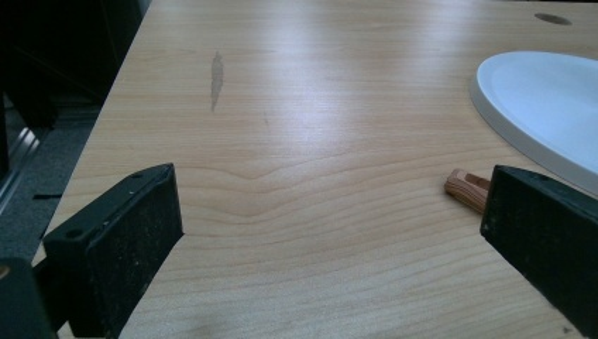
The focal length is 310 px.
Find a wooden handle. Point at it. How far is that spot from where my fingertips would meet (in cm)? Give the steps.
Where the fingertips would meet: pixel (326, 175), depth ≈ 11.2 cm
Wooden handle: pixel (466, 187), depth ≈ 16.0 cm
Forward = object depth − fingertip depth = 16.0 − 11.2 = 4.8 cm
Right of the fingertips ≈ 7.8 cm
Down from the fingertips ≈ 0.7 cm
Distance = √(forward² + right² + down²) = √(4.8² + 7.8² + 0.7²) = 9.2 cm
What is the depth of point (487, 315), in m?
0.122
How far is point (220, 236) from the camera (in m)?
0.139
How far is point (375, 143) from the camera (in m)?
0.197
